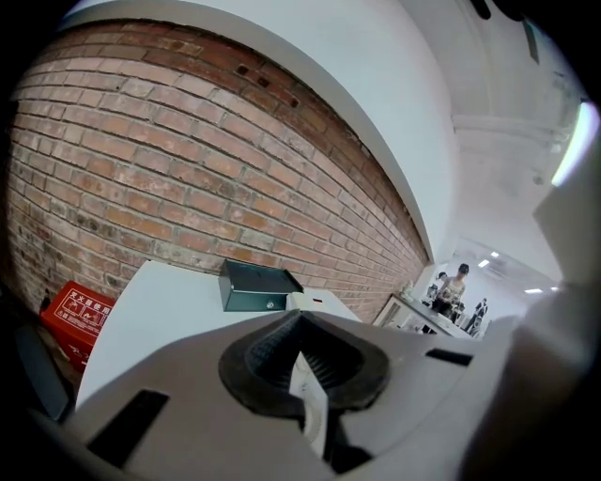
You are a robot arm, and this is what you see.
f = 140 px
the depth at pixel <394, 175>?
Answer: About 22.4 in
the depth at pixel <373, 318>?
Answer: About 56.1 in
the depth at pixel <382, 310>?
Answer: About 57.6 in
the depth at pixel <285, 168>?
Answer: About 16.8 in
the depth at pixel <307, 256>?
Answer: About 23.5 in
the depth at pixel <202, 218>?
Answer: About 14.2 in
